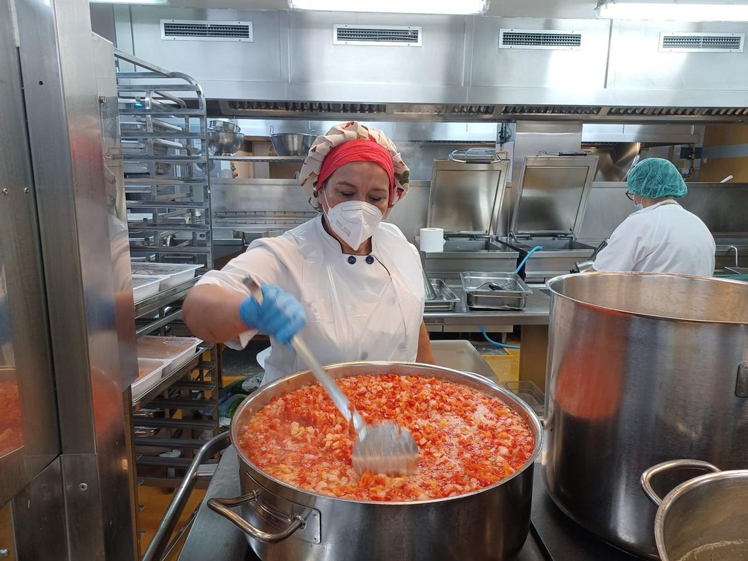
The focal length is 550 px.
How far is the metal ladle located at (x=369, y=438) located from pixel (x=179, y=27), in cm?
They're about 344.3 centimeters apart.
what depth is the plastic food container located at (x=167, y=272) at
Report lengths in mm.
About 2008 millimeters.
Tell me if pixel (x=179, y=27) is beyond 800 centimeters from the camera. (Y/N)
N
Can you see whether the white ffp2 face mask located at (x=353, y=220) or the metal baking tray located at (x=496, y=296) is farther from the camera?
The metal baking tray, I'd say.
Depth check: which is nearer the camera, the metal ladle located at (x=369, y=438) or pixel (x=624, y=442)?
Pixel (x=624, y=442) is closer.
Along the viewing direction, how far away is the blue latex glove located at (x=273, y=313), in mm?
1041 millimeters, roughly.
